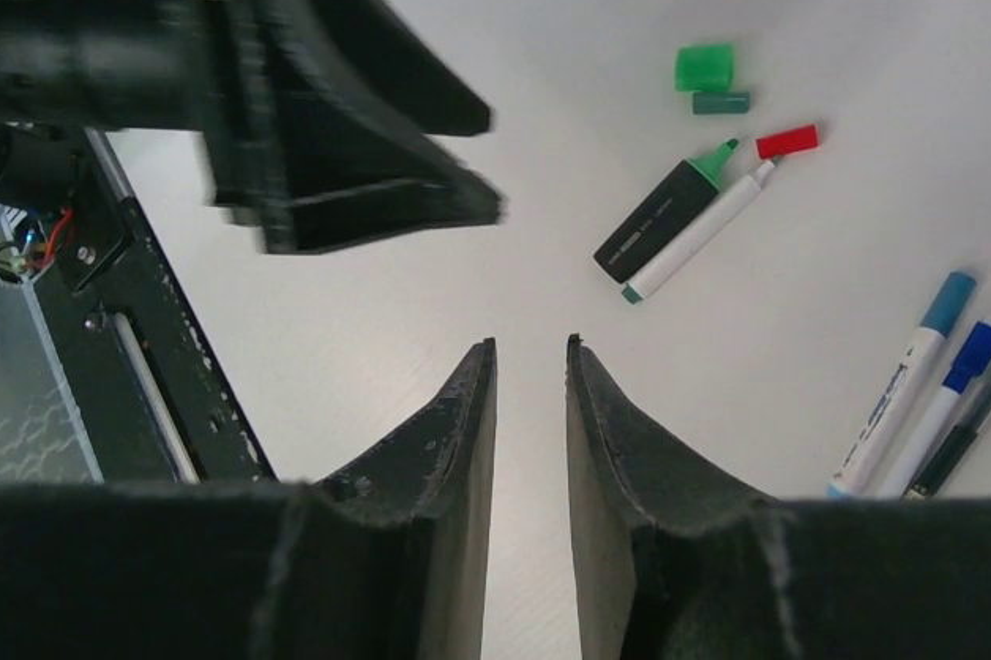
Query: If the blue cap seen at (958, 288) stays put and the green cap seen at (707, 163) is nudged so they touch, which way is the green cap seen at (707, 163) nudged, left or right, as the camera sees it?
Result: right
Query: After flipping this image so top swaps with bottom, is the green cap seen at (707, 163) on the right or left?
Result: right
